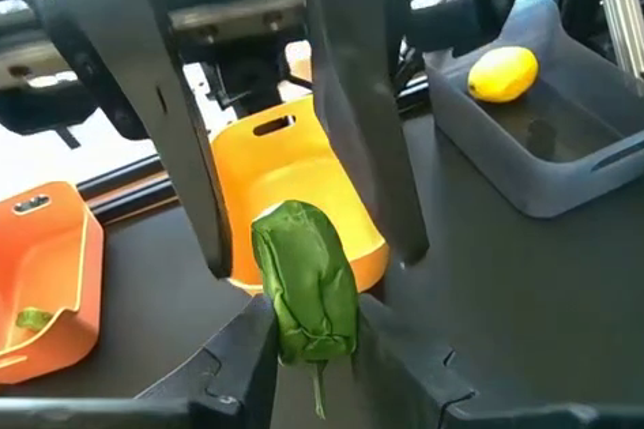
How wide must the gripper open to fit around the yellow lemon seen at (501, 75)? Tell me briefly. The physical width of the yellow lemon seen at (501, 75) comes out to 6.3 centimetres.
